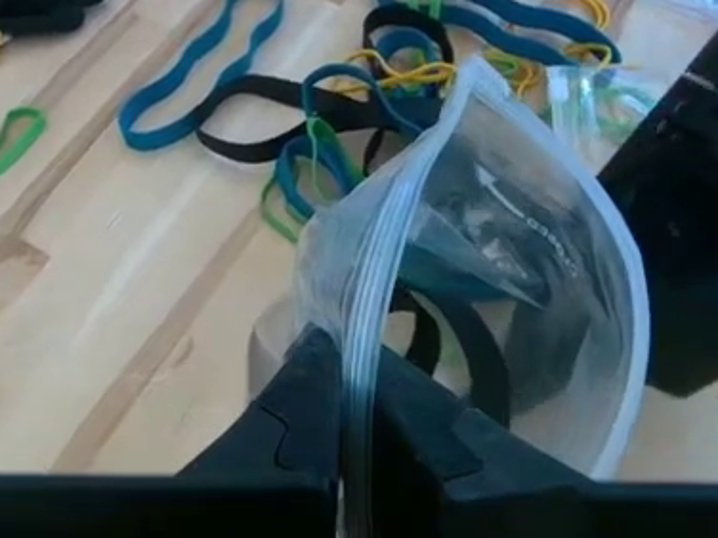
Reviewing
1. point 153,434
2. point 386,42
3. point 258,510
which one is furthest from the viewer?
point 386,42

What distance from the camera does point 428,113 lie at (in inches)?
13.61

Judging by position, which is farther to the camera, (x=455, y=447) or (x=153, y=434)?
(x=153, y=434)

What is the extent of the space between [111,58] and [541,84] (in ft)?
0.892

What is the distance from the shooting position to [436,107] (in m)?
0.348

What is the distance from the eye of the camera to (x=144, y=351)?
297 mm

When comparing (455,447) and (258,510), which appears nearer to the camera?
(258,510)

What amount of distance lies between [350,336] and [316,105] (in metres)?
0.272

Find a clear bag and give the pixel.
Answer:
[508,287]

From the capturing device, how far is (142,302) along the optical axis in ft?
1.010

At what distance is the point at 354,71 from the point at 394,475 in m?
0.300

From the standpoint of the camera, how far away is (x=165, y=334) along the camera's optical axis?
11.89 inches

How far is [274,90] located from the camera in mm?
370

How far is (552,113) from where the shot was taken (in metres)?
0.369

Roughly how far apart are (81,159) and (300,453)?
1.091 ft

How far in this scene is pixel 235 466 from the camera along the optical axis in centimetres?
6.0

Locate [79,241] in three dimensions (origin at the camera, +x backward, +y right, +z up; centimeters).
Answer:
(-32.0, -15.3, 1.5)

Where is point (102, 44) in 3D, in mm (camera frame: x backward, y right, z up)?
(-385, -170, 149)
